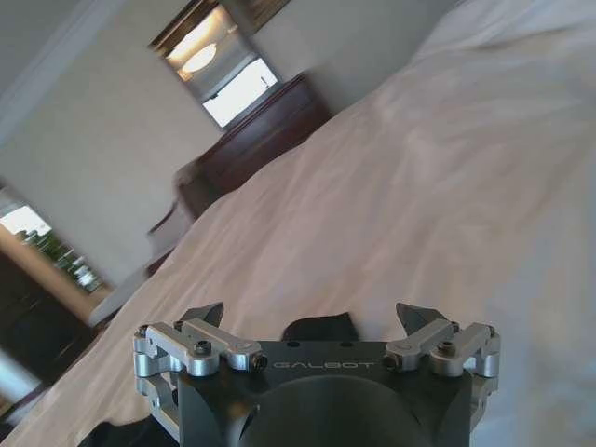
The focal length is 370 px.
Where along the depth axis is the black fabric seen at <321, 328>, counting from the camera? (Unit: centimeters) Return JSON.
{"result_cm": 30.2}
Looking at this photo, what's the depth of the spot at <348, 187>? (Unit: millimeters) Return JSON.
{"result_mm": 559}
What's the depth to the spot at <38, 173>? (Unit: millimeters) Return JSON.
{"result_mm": 3727}
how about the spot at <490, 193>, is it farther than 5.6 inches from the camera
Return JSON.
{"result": true}
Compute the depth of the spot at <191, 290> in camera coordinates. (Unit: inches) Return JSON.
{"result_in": 27.5}
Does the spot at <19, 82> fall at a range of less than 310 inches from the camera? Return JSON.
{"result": true}
